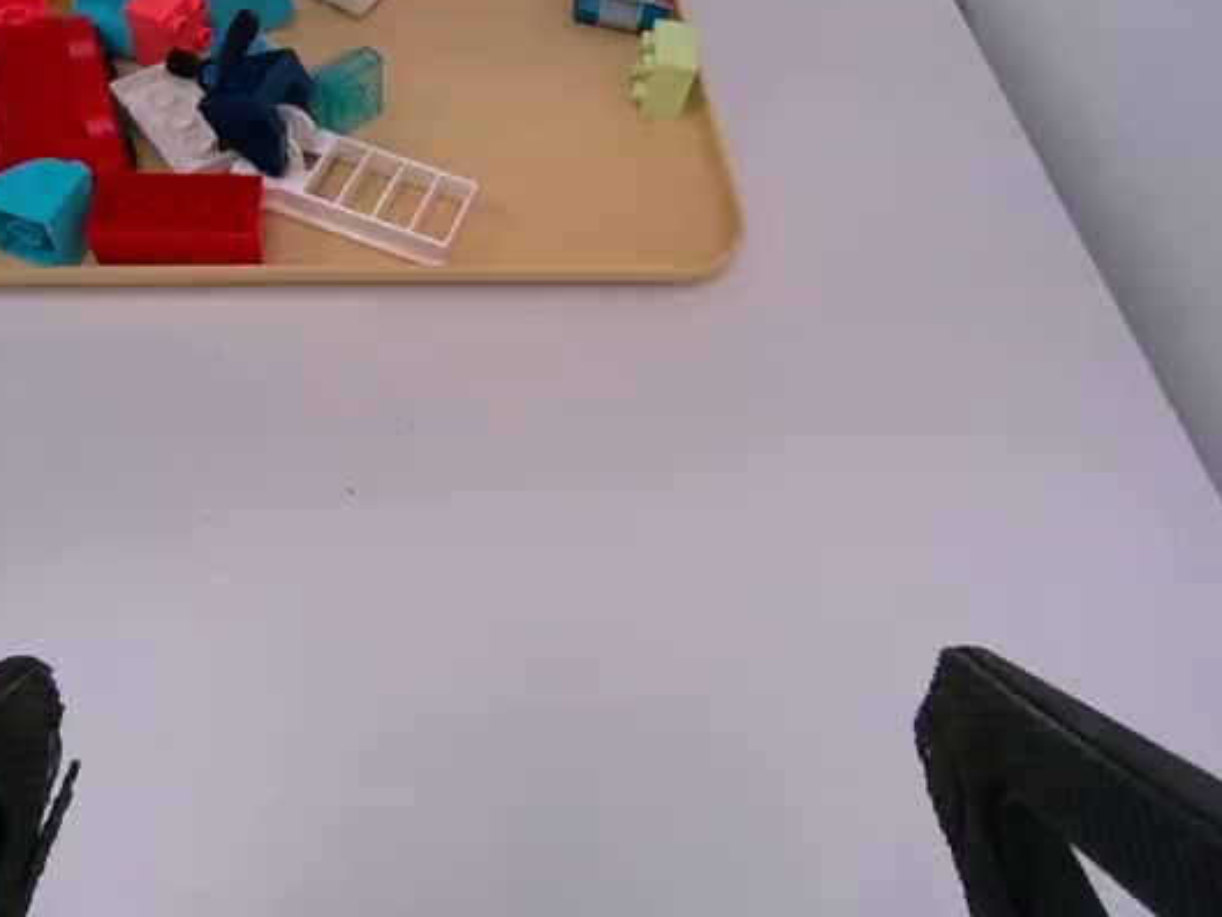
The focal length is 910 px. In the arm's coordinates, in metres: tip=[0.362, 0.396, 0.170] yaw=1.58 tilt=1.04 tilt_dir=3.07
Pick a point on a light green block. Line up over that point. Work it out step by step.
Light green block: at (665, 70)
Spot straight below the gripper: (416, 873)
Error right in the image ≈ 0.100 m
Error up in the image ≈ 0.321 m
Image right, in the arm's axes = (cos(yaw), sin(yaw)) = (cos(1.58), sin(1.58)) = (-0.009, 1.000)
Image up, in the arm's axes = (-sin(yaw), cos(yaw)) = (-1.000, -0.009)
Move = error right * image right + error up * image up = 0.100 * (-0.009, 1.000) + 0.321 * (-1.000, -0.009) = (-0.322, 0.097) m
Target = tip + move = (0.362, 0.396) + (-0.322, 0.097) = (0.040, 0.493) m
Length of the move = sqrt((-0.322)^2 + 0.097^2) = 0.336 m
Lined up before moving (within 0.02 m)? 0.336 >= 0.02, so no
